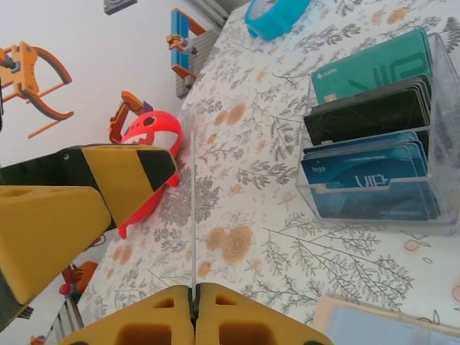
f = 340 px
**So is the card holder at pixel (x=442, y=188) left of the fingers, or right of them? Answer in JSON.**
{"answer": "right"}

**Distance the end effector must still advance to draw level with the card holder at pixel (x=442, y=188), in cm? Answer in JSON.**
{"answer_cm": 12.0}

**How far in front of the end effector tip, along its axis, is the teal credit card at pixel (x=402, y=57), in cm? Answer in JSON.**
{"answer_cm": 18.0}

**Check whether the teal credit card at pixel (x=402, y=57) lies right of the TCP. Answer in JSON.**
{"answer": true}

